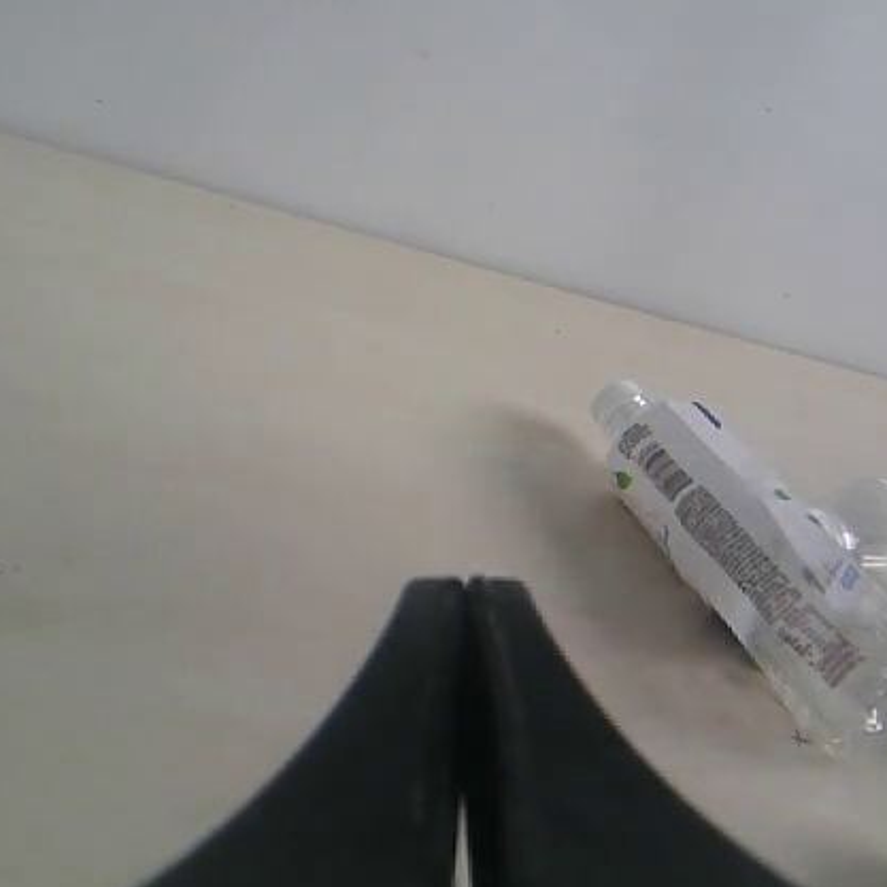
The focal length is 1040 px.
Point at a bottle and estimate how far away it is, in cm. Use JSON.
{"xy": [858, 668], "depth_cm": 40.6}
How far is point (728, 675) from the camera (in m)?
0.46
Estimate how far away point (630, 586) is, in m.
0.48
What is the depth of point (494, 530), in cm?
47.8
